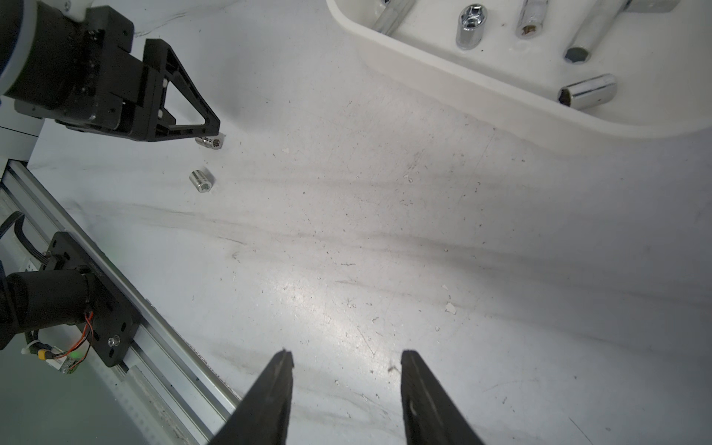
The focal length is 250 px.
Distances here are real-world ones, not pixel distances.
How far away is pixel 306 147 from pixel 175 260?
0.20 m

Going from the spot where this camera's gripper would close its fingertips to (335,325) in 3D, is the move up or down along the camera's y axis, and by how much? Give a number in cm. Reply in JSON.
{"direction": "down", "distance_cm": 3.6}

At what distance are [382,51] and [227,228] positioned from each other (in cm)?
21.9

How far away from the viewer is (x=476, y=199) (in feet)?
0.65

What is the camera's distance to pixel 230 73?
28.9 cm

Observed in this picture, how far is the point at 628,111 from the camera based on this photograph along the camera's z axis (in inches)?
6.68

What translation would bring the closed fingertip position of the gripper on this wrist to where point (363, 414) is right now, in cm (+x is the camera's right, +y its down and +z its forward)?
(1.3, 10.1, 11.6)

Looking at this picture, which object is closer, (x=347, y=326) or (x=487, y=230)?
(x=487, y=230)

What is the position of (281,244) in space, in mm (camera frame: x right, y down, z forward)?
(-66, 20, 250)

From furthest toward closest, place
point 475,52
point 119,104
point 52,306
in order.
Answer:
point 52,306 → point 475,52 → point 119,104

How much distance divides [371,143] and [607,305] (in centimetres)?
20.3

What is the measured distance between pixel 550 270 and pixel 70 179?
1.959 feet

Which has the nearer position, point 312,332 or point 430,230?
point 430,230

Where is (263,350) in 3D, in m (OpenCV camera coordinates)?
(-0.083, 0.117, 0.246)

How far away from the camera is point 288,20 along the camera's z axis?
0.27 metres

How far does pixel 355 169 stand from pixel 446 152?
7.9 centimetres

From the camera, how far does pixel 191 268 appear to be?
0.932ft

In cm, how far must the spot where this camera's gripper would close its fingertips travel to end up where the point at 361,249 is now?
13.2

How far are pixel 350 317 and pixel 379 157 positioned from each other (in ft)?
0.45

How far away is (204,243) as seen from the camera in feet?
0.92

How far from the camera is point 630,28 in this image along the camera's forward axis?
0.566ft

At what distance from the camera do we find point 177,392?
275 mm

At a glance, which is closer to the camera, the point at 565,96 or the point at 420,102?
the point at 565,96

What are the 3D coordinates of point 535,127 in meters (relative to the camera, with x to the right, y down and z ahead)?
(0.118, -0.056, 0.156)

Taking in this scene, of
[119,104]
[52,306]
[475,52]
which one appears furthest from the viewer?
[52,306]

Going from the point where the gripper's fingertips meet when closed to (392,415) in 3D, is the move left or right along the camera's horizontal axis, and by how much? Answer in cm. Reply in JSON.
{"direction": "right", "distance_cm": 3.6}

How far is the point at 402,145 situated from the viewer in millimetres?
220
